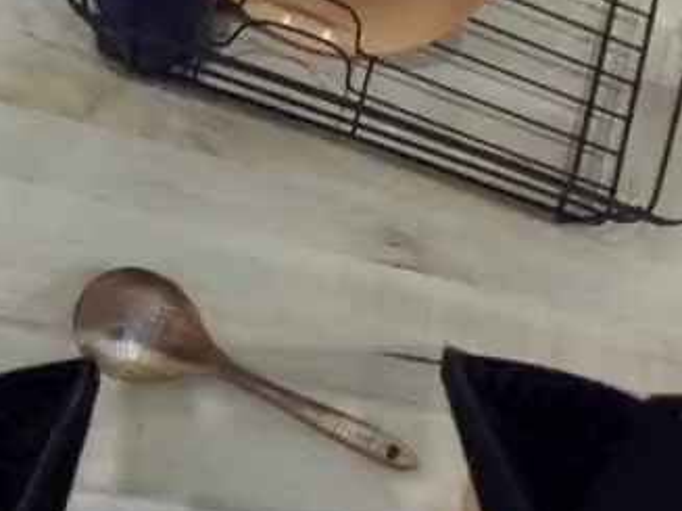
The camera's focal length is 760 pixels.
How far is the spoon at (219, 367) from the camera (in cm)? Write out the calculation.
Real size ≈ 24.0 cm
Edges: (79, 298), (415, 465)
Size in the image = √((415 − 79)² + (465 − 298)²) = 375 px
Depth = focal length × real size ÷ size in the image = 760 × 24.0 ÷ 375 = 48.6 cm
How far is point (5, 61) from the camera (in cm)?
48.4
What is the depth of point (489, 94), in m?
0.545
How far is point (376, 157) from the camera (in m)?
0.524
